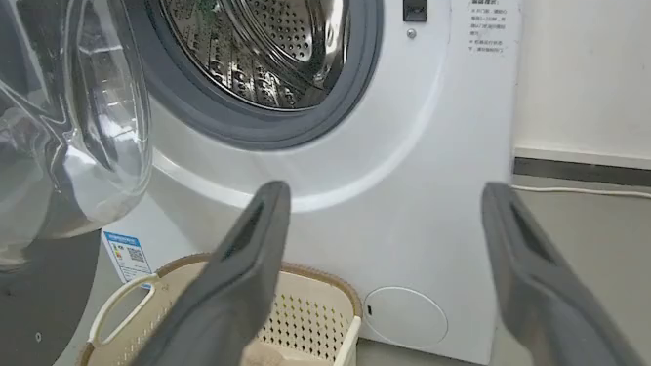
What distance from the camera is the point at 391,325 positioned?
641 mm

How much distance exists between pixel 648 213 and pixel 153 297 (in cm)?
88.2

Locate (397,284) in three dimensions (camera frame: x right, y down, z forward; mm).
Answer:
(90, 125, 596)

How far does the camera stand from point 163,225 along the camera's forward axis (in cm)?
71.3

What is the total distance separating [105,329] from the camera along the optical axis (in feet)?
2.46

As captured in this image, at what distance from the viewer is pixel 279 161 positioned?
1.927 ft

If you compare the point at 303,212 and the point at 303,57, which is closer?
the point at 303,212

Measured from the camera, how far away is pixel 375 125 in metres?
0.51

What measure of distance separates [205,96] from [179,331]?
1.924 ft

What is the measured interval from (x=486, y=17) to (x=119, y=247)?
646mm

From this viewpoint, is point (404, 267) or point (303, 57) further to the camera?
point (303, 57)

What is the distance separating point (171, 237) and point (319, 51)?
0.42 metres

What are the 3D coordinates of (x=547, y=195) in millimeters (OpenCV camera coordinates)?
(464, 26, 968)

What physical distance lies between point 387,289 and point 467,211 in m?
0.17

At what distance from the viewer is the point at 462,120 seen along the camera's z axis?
0.45 meters

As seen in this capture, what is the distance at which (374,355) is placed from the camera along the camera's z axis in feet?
2.28

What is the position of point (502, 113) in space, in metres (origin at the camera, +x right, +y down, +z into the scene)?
(0.162, -0.064, 0.427)

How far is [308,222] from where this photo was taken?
597mm

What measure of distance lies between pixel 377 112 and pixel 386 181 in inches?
2.94

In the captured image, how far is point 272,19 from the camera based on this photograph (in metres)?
0.89
